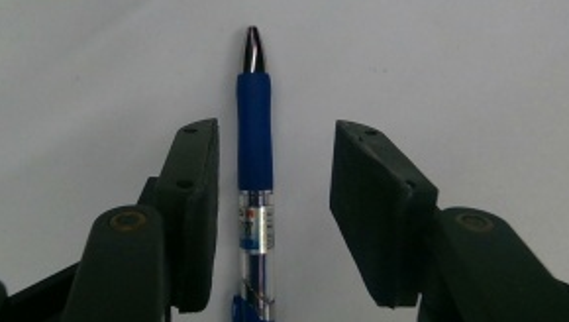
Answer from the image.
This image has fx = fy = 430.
[request] Do you have the white sheet in sight? Yes or no?
[reply] Yes
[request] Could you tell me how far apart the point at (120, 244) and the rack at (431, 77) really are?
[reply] No rack in view, so I can't say.
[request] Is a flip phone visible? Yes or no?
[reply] No
[request] Find the blue pen. Give the pixel, then the depth in mm.
[reply] (258, 211), 143 mm
